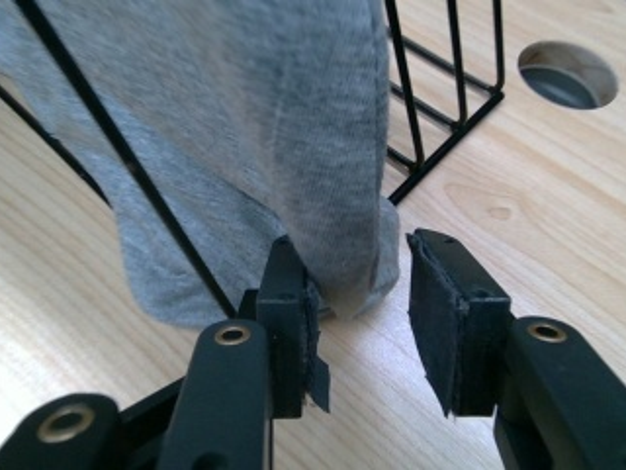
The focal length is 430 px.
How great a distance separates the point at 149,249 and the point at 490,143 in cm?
14.7

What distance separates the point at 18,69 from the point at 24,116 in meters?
0.03

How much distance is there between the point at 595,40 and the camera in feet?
0.73

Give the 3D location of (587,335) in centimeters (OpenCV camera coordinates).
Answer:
(9.6, 3.5, 14.5)

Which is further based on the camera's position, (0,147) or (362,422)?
(0,147)

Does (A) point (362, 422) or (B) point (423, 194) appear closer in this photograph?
(A) point (362, 422)

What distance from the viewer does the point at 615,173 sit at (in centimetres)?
18.0

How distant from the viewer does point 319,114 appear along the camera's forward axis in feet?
0.21

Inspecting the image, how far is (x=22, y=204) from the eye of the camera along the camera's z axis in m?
0.17

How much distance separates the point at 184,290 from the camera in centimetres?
13.9

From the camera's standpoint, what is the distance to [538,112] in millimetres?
196

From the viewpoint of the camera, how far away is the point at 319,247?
0.236ft

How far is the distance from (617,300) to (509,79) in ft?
0.38

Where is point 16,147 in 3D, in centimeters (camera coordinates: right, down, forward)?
(-12.2, -3.6, 17.7)

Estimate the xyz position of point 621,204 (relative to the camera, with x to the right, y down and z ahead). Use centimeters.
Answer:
(12.8, -1.3, 17.2)

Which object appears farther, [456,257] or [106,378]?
[106,378]

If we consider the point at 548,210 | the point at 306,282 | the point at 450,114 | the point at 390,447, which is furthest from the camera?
the point at 450,114

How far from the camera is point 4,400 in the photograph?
5.16 inches

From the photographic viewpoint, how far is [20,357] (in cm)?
13.7

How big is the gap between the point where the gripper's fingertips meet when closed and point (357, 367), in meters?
0.04

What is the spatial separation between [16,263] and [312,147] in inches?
5.42

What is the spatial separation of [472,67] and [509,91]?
0.073ft

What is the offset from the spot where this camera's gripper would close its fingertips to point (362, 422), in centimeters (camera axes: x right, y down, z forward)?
(0.3, 5.1, 1.8)

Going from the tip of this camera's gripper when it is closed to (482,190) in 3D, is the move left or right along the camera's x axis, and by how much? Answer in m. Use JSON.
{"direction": "right", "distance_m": 0.058}

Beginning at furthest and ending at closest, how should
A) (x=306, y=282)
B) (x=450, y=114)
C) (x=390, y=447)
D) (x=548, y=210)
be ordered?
(x=450, y=114), (x=548, y=210), (x=390, y=447), (x=306, y=282)

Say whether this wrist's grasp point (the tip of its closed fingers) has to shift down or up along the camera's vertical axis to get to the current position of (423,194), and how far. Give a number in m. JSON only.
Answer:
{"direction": "up", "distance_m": 0.023}

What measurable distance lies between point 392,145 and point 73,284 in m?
0.14
